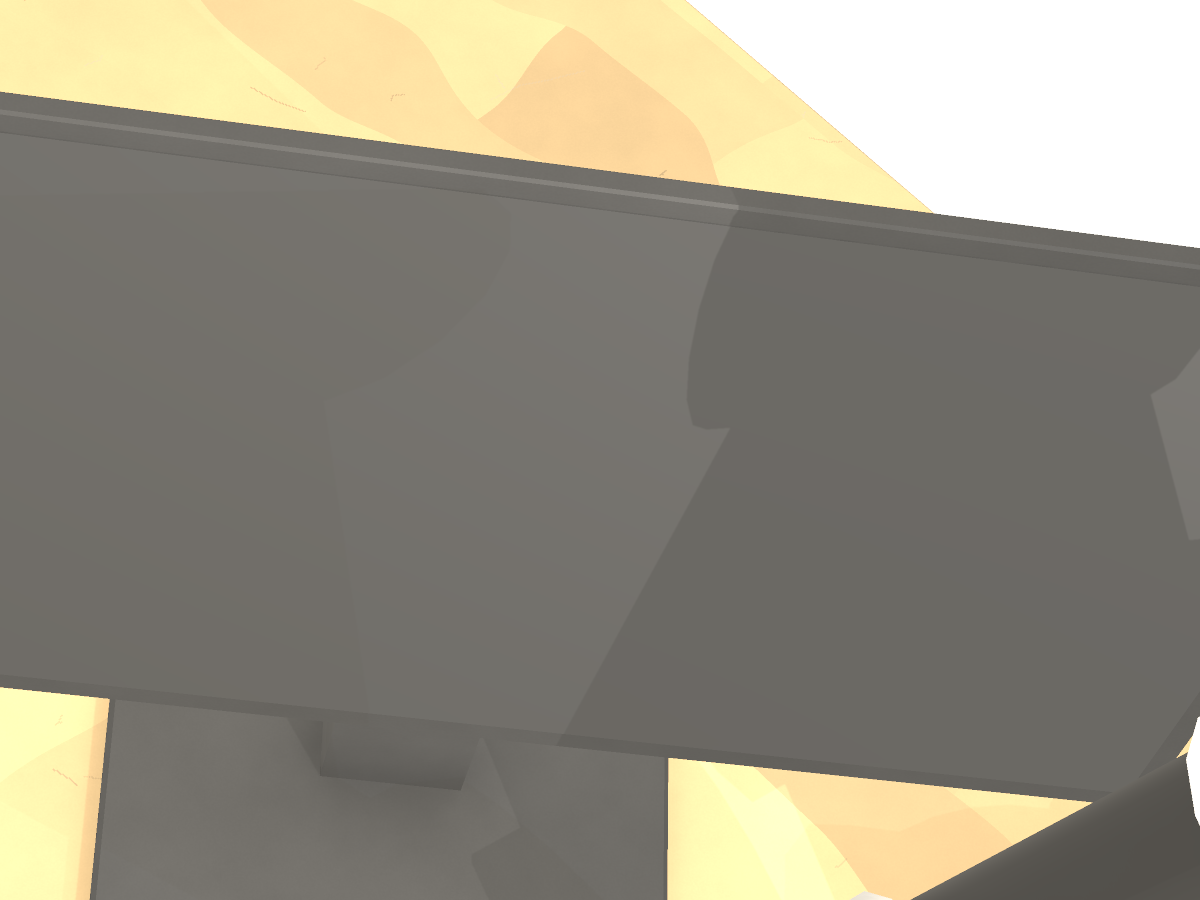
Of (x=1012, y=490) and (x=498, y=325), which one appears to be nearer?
(x=498, y=325)

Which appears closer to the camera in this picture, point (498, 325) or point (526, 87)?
point (498, 325)

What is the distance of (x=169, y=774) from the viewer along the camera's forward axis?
1.391 metres

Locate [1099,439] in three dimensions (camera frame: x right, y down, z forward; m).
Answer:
(0.160, -0.003, 1.170)

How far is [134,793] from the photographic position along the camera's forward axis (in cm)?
138.4

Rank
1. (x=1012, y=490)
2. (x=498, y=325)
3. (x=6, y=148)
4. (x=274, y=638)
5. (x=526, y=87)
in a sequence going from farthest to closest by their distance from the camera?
1. (x=526, y=87)
2. (x=274, y=638)
3. (x=1012, y=490)
4. (x=498, y=325)
5. (x=6, y=148)

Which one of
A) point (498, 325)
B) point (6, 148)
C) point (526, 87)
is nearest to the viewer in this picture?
point (6, 148)

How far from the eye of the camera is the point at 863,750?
1356 millimetres

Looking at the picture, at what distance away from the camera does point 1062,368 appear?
1135 millimetres

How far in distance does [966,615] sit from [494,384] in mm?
215

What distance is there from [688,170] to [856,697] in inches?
14.09

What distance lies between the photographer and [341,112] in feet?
5.193

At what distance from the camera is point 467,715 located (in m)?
1.337

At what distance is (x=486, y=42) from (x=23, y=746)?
0.407 m

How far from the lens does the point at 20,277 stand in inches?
43.40

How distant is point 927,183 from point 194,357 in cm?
154.0

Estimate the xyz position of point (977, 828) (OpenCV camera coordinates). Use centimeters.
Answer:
(15.1, 15.1, 145.8)

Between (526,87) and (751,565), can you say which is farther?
(526,87)

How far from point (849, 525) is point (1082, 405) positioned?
4.05 inches

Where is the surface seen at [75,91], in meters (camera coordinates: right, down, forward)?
(-0.225, -0.154, 1.561)

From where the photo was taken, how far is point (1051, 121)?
267.9cm

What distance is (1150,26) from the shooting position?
2746mm

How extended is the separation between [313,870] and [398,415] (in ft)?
0.917
